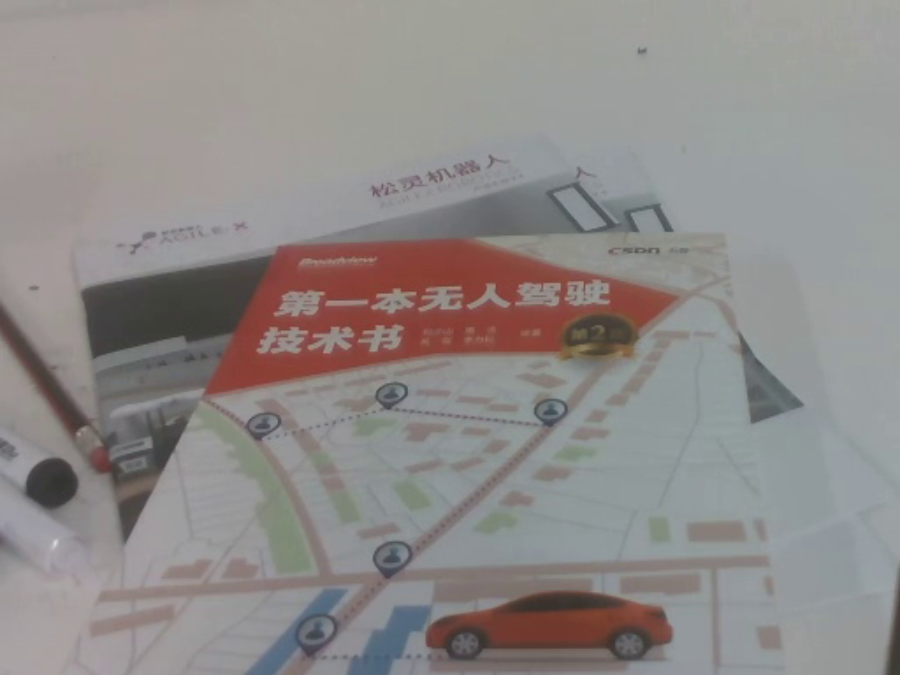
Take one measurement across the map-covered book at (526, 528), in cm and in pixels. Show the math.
Actual size ≈ 17.9 cm
Edges: (137, 522), (766, 533)
Size in the image = √((766 - 137)² + (533 - 522)²) = 629 px
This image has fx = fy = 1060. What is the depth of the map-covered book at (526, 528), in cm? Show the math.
Distance = focal length × actual size / size in the image = 1060 × 17.9 / 629 = 30.2 cm
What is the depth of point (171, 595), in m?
0.29
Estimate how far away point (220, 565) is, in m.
0.29
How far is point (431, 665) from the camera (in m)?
0.26
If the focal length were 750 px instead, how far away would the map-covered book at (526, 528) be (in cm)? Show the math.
Distance = focal length × actual size / size in the image = 750 × 17.9 / 629 = 21.3 cm
